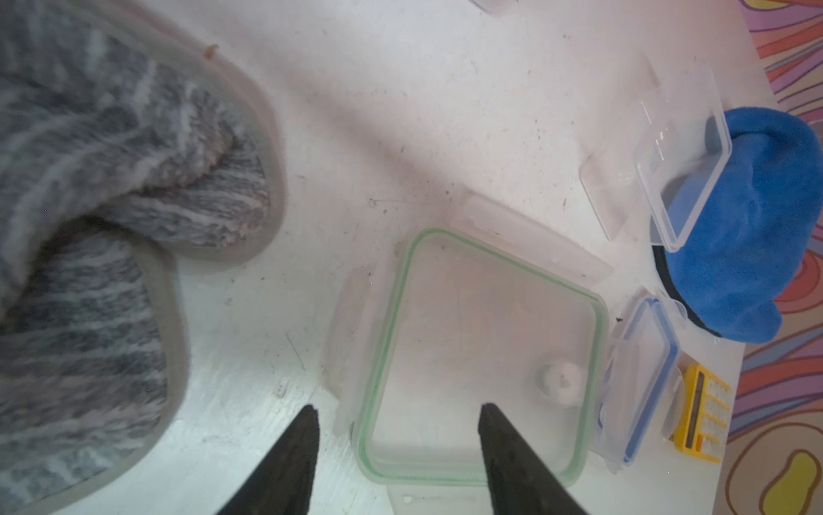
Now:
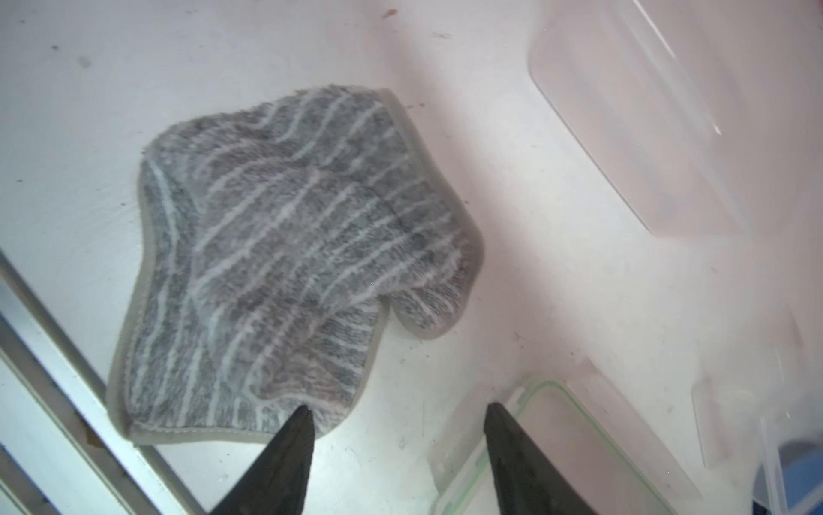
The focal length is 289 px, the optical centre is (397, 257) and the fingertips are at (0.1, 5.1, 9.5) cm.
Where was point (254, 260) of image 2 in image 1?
out of view
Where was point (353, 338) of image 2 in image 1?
[110, 310]
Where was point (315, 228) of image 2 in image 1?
out of view
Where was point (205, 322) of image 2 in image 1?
out of view
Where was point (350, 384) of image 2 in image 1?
[147, 369]
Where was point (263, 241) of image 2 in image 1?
out of view
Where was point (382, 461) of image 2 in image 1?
[264, 424]
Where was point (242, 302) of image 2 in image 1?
out of view
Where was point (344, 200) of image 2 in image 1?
out of view
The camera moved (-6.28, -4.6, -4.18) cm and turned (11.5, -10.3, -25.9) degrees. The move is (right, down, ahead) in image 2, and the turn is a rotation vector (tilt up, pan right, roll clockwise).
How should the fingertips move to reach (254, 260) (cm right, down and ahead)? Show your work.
Same point in image 1: out of view, so can't triangulate
Depth by eye ≈ 11.9 cm
Right of the camera = (x - centre x) · depth / focal length = (254 - 397) · 11.9 / 289 = -5.9 cm
Down from the camera = (y - centre y) · depth / focal length = (260 - 257) · 11.9 / 289 = 0.1 cm
From the fingertips = (right, down, depth) - fingertips = (-5.9, 0.1, 11.9) - (0.1, 5.1, 9.5) = (-6.0, -5.0, 2.4) cm
Between the fingers? no
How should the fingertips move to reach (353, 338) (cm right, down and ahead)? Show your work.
Same point in image 1: (110, 310)
Lens distortion: small
With the camera's turn undone = (110, 310) rotated by (-11.5, 10.3, 25.9) degrees = (188, 252)
Shift in x = 188 - 353 = -165 px
Pixels from centre = 188 - 397 = -209 px
Depth = (focal length · move right - pixels from centre · move ahead) / shift = (289 · (-6.28) - (-209) · (-4.18)) / (-165) = (-1814.92 - 873.62) / (-165) = -2688.54 / (-165) = 16.3 cm
Right of the camera ≈ -2.5 cm
Down from the camera ≈ 4.2 cm
From the fingertips = (right, down, depth) - fingertips = (-2.5, 4.2, 16.3) - (0.1, 5.1, 9.5) = (-2.6, -0.9, 6.8) cm
Between the fingers? no
